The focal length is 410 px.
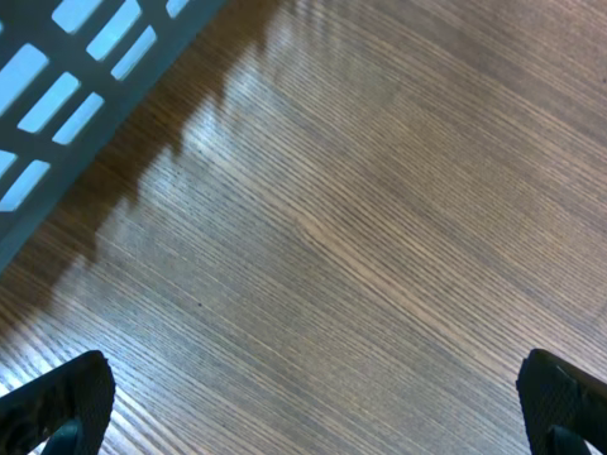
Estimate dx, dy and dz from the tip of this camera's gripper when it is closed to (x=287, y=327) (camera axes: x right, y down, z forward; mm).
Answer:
(-11, 19, 123)

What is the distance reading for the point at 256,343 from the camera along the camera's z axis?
218mm

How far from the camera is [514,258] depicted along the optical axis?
0.218 metres

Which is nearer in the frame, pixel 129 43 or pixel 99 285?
pixel 129 43

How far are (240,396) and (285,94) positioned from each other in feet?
0.540

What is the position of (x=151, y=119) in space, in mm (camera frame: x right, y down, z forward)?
(-84, -59, 229)

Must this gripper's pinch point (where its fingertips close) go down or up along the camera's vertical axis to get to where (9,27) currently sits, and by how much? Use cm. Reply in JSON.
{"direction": "up", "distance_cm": 9.0}

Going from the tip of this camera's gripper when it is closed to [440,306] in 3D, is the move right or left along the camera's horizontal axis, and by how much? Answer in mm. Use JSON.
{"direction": "right", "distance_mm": 71}

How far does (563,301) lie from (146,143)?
9.58 inches

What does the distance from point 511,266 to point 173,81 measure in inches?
8.33

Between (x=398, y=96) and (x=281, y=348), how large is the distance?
0.498 feet

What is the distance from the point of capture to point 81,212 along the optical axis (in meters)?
0.226

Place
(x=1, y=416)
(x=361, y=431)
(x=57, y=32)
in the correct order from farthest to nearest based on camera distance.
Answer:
(x=361, y=431) > (x=57, y=32) > (x=1, y=416)

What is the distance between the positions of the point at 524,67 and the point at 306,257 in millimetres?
163

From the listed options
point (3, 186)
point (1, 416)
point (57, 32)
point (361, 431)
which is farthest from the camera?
point (361, 431)

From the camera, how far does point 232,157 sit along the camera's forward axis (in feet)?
0.742

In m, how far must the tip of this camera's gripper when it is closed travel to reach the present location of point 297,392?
0.132

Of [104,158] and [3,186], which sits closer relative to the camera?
[3,186]

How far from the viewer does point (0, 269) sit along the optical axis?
220 mm

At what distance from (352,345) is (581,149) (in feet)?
0.550

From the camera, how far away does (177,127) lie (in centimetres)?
22.8

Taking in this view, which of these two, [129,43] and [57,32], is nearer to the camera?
[57,32]

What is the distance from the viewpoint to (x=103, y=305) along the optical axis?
22.1 centimetres

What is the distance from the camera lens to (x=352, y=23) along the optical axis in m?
0.231

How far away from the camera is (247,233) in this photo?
8.77 inches

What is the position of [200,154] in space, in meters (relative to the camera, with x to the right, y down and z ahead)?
(-0.056, -0.040, 0.227)

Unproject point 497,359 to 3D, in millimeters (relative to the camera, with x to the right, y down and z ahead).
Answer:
(104, 71, 215)
